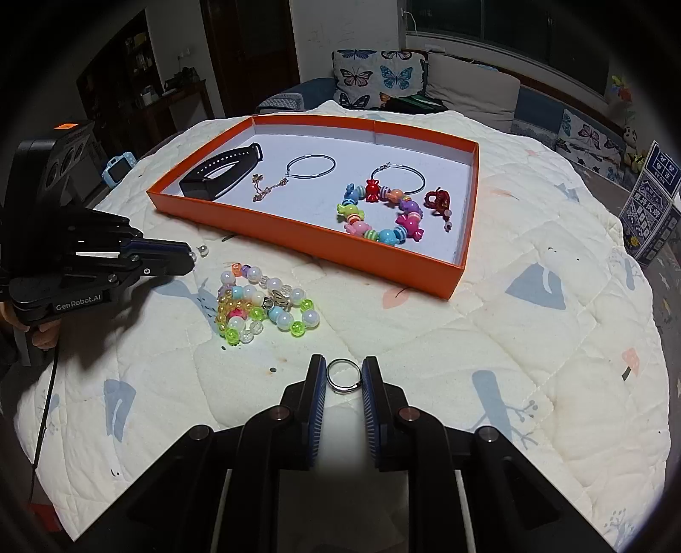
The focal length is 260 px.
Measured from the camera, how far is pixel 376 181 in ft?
0.65

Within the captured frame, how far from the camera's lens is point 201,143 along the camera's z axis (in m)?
0.35

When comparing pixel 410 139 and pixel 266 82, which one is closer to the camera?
pixel 410 139

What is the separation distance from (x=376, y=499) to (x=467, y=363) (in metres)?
0.08

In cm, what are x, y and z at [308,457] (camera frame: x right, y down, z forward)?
(-0.9, 4.6, 6.3)

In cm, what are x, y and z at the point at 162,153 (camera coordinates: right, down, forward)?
(-35.6, -28.0, 37.1)

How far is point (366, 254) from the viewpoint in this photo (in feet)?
0.47

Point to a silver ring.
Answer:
[344, 374]

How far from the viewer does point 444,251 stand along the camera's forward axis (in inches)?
6.54

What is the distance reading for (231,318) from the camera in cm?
14.0

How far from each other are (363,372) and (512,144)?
0.39 metres

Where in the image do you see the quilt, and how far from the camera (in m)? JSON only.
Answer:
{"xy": [531, 340], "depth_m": 0.118}

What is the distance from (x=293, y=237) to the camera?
160mm

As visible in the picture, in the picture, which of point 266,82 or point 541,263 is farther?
point 266,82

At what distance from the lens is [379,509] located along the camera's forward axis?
8.2 centimetres

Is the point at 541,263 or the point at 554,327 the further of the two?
the point at 541,263

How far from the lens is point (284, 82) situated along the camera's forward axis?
1.62 meters

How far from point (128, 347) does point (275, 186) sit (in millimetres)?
184

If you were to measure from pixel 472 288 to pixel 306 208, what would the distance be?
137 millimetres
